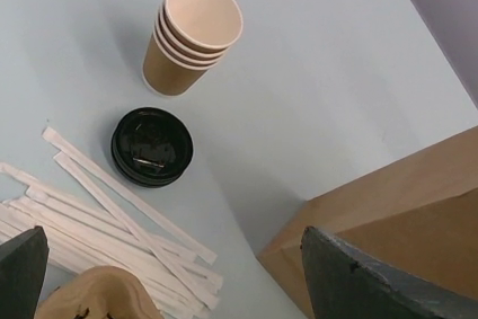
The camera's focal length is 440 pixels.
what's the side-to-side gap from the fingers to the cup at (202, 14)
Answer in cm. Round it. 3 centimeters to the right.
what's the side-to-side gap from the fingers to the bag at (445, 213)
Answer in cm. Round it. 18 centimeters to the right.
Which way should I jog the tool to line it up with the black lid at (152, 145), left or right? Left.
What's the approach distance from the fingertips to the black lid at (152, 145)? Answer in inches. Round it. 11 inches.
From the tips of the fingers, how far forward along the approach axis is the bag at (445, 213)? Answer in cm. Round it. 9 centimeters.
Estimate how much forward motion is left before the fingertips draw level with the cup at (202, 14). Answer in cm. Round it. 35 centimeters.
